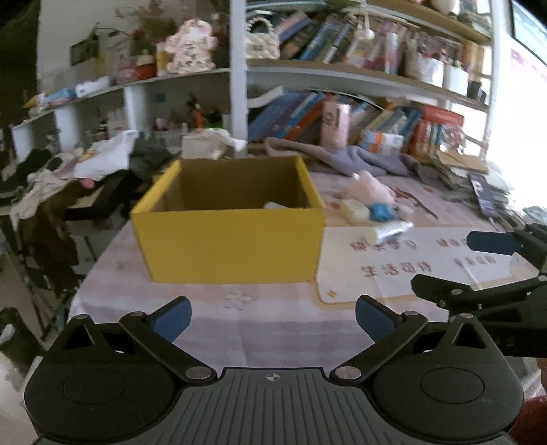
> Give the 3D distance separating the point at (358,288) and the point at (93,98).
approx. 1.341 m
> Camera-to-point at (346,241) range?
approx. 0.445 m
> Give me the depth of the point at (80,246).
approx. 1.029 m
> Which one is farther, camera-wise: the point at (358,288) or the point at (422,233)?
the point at (422,233)
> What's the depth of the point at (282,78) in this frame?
approx. 0.864 m
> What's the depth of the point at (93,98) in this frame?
approx. 0.861 m
